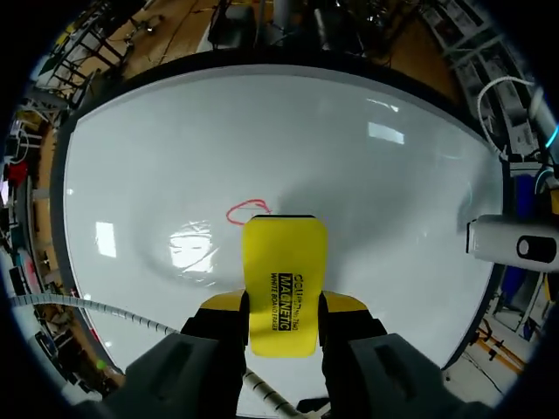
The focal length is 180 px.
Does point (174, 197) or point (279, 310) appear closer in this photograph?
point (279, 310)

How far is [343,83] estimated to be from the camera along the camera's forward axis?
15.0 centimetres

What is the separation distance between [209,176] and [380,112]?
0.19 metres

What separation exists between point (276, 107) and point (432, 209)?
208 millimetres

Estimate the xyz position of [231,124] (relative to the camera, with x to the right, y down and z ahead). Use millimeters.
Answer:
(-49, -83, 154)

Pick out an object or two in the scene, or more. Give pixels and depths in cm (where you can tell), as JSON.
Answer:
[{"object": "eraser", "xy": [281, 263], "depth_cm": 9.4}, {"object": "probe", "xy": [515, 247]}]

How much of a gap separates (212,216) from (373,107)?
19.5 cm

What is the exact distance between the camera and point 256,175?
0.16 m

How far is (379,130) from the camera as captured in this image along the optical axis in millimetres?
156

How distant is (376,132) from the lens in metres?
0.16

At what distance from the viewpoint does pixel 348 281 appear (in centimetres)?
17.1

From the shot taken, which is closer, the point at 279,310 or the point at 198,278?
the point at 279,310

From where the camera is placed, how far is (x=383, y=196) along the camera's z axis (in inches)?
6.44

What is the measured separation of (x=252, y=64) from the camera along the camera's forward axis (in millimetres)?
146

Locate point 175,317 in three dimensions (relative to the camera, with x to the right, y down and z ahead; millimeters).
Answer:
(-131, 125, 168)

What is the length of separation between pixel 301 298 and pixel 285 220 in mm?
46

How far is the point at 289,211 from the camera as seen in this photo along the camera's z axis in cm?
16.2

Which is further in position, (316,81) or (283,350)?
(316,81)
